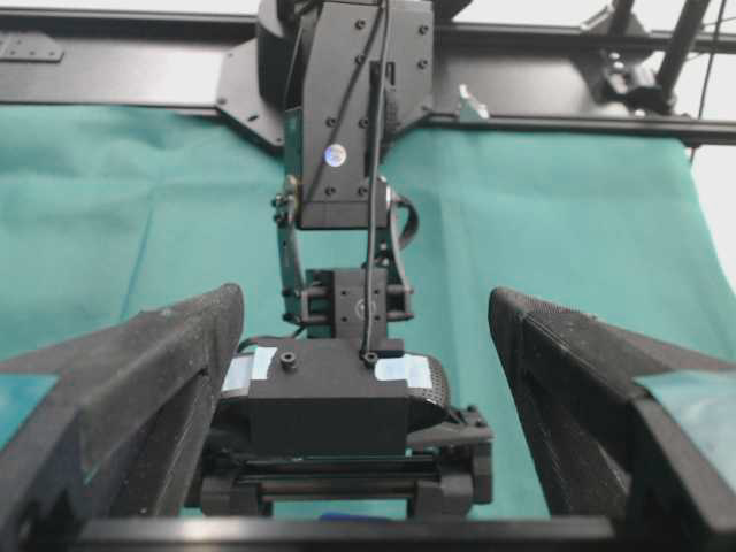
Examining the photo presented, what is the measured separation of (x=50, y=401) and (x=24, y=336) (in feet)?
1.50

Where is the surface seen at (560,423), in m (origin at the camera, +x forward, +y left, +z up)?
(0.136, -0.038, -0.028)

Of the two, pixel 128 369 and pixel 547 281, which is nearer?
pixel 128 369

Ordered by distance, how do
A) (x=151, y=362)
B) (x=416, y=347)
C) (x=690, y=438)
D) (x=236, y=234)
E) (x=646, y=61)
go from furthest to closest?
1. (x=646, y=61)
2. (x=236, y=234)
3. (x=416, y=347)
4. (x=151, y=362)
5. (x=690, y=438)

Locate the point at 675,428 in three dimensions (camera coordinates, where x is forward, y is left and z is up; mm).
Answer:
(90, -39, -19)

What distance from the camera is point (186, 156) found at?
633 mm

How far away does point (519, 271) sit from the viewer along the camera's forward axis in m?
0.56

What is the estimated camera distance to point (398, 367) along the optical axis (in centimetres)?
25.9

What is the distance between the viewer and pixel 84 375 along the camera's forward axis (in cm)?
10.1

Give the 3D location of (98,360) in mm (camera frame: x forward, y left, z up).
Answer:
(107, 38, -13)

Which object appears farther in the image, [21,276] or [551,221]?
[551,221]

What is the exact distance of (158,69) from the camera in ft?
2.38

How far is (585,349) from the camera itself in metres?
0.12

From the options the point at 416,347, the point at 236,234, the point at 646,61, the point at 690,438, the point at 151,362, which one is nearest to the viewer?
the point at 690,438

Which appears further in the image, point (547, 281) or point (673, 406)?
point (547, 281)

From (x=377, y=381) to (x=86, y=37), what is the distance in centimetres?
64.5

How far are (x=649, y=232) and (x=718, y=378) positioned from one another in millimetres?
537

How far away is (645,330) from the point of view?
0.53 m

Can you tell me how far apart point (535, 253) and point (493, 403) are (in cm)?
14.7

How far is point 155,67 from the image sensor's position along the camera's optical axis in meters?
0.73

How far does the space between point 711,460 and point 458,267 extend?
47.8 centimetres

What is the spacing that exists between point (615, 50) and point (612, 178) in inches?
8.69

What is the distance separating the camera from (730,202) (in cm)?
63.1
